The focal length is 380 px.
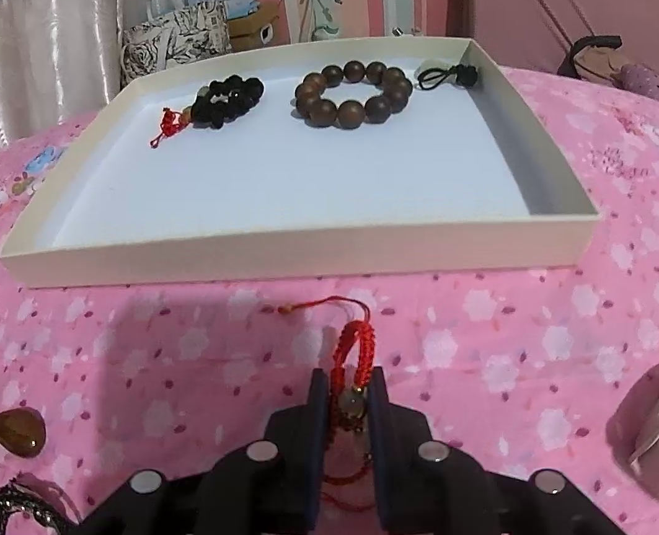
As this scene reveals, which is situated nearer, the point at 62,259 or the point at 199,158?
the point at 62,259

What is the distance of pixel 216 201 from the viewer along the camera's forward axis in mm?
220

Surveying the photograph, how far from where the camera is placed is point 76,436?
13.3 cm

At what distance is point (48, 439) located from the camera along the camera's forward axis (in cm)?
13.2

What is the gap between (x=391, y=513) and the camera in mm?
58

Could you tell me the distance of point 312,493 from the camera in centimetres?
6.4

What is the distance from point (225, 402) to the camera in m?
0.14

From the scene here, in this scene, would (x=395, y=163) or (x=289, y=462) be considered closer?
(x=289, y=462)

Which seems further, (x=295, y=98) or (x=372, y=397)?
(x=295, y=98)

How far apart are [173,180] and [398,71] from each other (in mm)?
190

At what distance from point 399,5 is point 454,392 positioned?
1155 millimetres

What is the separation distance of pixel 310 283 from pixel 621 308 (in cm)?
15.0

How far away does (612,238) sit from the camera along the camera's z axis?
0.539ft

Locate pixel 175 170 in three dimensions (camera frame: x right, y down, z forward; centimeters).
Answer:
(-10.9, -6.8, 24.8)

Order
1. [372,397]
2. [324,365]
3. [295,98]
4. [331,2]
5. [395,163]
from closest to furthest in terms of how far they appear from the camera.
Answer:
1. [372,397]
2. [324,365]
3. [395,163]
4. [295,98]
5. [331,2]

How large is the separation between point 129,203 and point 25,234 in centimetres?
8.0

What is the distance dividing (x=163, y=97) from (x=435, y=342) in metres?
0.35

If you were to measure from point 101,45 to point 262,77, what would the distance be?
45.6 centimetres

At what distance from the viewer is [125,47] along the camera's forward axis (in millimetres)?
640

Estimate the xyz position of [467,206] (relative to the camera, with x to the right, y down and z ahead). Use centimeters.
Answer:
(7.4, -3.3, 19.4)

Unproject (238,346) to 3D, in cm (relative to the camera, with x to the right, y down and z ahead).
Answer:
(-3.9, 3.3, 15.7)

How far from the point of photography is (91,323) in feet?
0.57

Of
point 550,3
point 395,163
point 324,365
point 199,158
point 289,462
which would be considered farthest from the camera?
point 550,3
